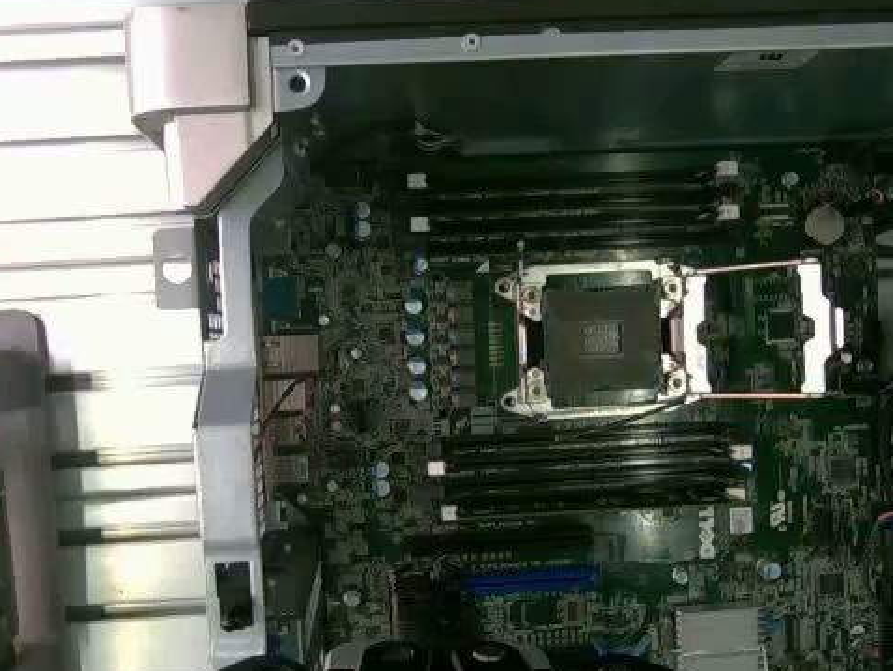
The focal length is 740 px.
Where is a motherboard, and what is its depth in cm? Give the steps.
Pixel: (568, 393)
Edges: (567, 157), (567, 651)
Apparent size = 651 - 157 = 494 px
Physical size ≈ 24.5 cm
Distance from the camera = focal length · physical size / apparent size = 740 · 24.5 / 494 = 36.7 cm
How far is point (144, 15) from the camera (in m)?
0.205
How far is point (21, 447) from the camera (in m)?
0.369
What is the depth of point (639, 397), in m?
0.363
